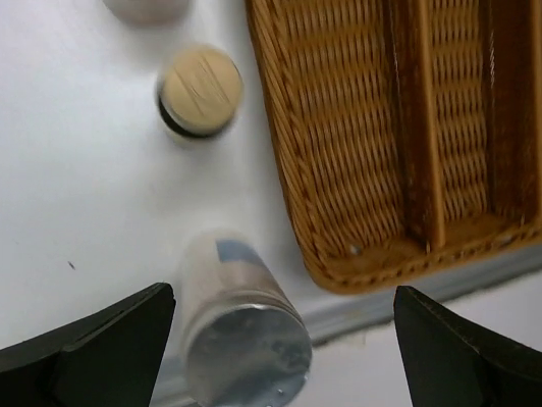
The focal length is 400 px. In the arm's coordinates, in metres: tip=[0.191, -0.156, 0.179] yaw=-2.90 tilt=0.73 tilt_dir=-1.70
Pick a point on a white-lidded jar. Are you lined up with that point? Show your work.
White-lidded jar: at (246, 341)
Spot straight below the gripper: (224, 226)
Offset right in the picture ≈ -0.011 m, after correcting for the viewing angle (in raw pixels, the point is right of the landing spot)
Offset up in the picture ≈ -0.027 m
Picture right, in the arm's axes = (cos(yaw), sin(yaw)) = (cos(-2.90), sin(-2.90)) = (-0.971, -0.239)
Picture up, in the arm's axes = (-sin(yaw), cos(yaw)) = (0.239, -0.971)
Move = offset right × picture right + offset up × picture up = -0.011 × (-0.971, -0.239) + (-0.027) × (0.239, -0.971) = (0.004, 0.029) m
Target = tip + move = (0.191, -0.156) + (0.004, 0.029) = (0.195, -0.127) m
Length of the move = √(0.004² + 0.029²) = 0.029 m
Lined up (within 0.02 m)? 0.029 ≥ 0.02, so no
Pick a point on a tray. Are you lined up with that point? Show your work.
Tray: at (449, 133)
Spot straight below the gripper: (224, 226)
Offset right in the picture ≈ 0.185 m
Offset up in the picture ≈ 0.070 m
Picture right, in the arm's axes = (cos(yaw), sin(yaw)) = (cos(-2.90), sin(-2.90)) = (-0.971, -0.239)
Picture up, in the arm's axes = (-sin(yaw), cos(yaw)) = (0.239, -0.971)
Move = offset right × picture right + offset up × picture up = 0.185 × (-0.971, -0.239) + 0.070 × (0.239, -0.971) = (-0.163, -0.112) m
Target = tip + move = (0.191, -0.156) + (-0.163, -0.112) = (0.028, -0.268) m
Length of the move = √((-0.163)² + (-0.112)²) = 0.198 m
Lined up (within 0.02 m)? 0.198 ≥ 0.02, so no
